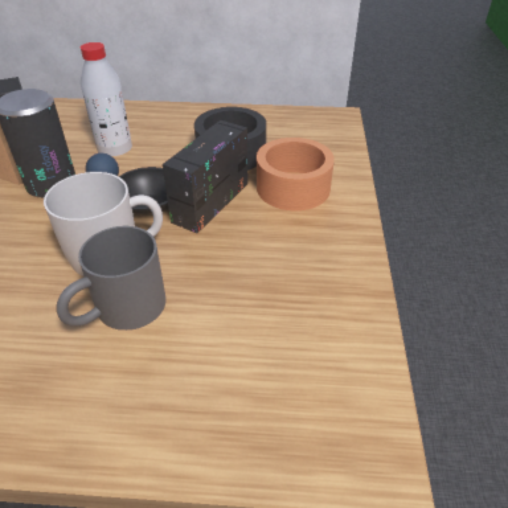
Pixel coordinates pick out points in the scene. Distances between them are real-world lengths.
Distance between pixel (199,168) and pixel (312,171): 7.5 in
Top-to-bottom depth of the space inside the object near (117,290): 2.8 in
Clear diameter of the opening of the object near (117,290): 2.6 in
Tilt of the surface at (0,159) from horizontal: 90°
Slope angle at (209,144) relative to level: 0°
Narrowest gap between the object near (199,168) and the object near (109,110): 6.2 in
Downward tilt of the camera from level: 43°
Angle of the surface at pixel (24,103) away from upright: 89°
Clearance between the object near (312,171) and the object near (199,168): 0.5 in
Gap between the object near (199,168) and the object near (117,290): 3.5 in
